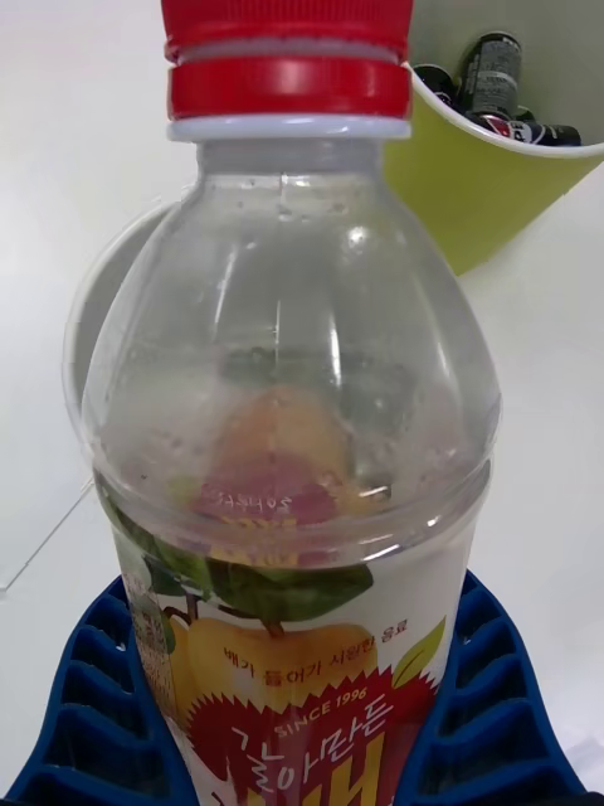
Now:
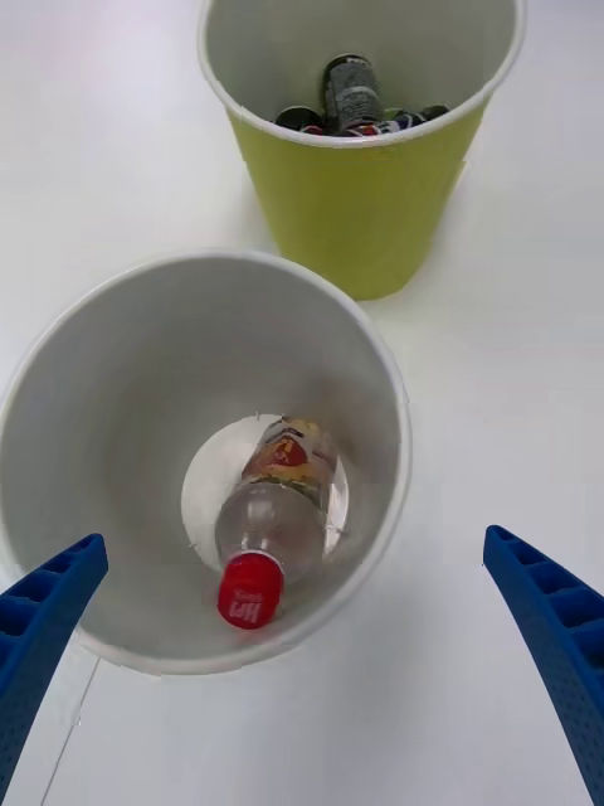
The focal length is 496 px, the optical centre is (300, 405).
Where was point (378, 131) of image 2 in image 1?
[511, 132]
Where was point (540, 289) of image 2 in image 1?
[576, 328]
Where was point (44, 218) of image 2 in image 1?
[140, 69]
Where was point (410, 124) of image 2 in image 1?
[541, 136]
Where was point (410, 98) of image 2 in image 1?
[544, 107]
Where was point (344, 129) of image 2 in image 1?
[476, 111]
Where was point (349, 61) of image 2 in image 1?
[504, 40]
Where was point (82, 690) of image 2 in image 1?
[48, 530]
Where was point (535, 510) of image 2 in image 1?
[492, 517]
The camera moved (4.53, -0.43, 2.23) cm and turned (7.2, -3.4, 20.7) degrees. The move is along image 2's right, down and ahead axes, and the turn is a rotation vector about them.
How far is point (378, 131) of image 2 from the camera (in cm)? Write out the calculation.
Match in image 1: (511, 132)
Lens distortion: small
Corrected for the turn = (511, 132) rotated by (-7.2, 3.4, -20.7) degrees = (435, 145)
Disparity in x = 435 − 378 = 57 px
Pixels from centre = 435 − 300 = 135 px
Depth = (focal length × move right − pixels from centre × move ahead) / disparity = (496 × 4.53 − 135 × 2.23) / 57 = (2246.88 − 301.05) / 57 = 1945.83 / 57 = 34.1 cm
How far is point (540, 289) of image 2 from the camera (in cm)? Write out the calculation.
Match in image 1: (576, 328)
Lens distortion: small
Corrected for the turn = (576, 328) rotated by (-7.2, 3.4, -20.7) degrees = (573, 290)
Disparity in x = 573 − 540 = 33 px
Pixels from centre = 573 − 300 = 273 px
Depth = (focal length × move right − pixels from centre × move ahead) / disparity = (496 × 4.53 − 273 × 2.23) / 33 = (2246.88 − 608.79) / 33 = 1638.09 / 33 = 49.6 cm
